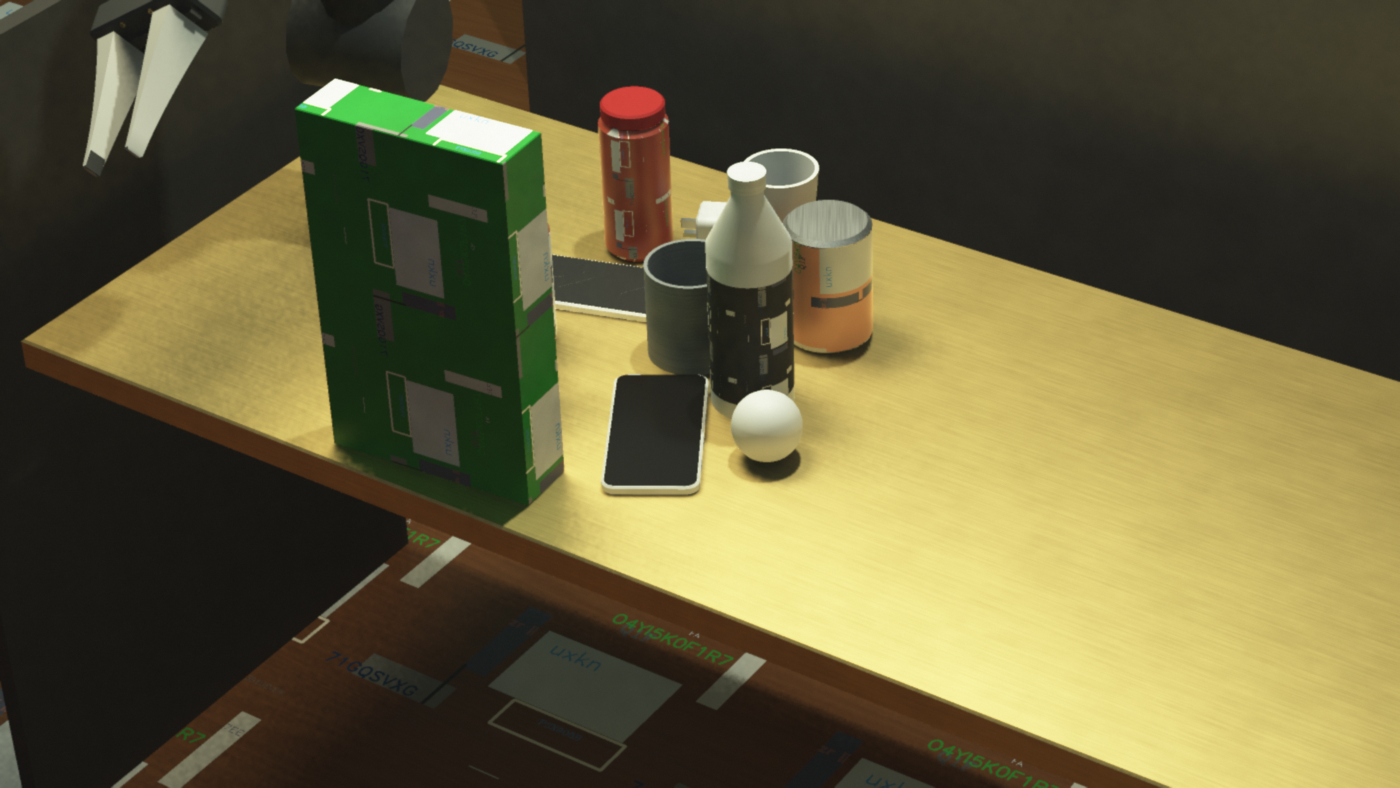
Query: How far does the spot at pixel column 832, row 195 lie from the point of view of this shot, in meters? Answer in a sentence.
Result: The depth is 3.05 meters.
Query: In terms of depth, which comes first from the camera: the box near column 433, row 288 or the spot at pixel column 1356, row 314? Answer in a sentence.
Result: It's the box near column 433, row 288.
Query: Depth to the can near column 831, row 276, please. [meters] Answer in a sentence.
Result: Its depth is about 2.56 meters.
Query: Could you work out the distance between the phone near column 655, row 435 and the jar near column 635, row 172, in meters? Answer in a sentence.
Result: That's roughly 0.29 meters.
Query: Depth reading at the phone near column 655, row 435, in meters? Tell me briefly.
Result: 2.50 meters.
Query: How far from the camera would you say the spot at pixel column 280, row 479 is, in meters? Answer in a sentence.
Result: It's about 3.19 meters away.
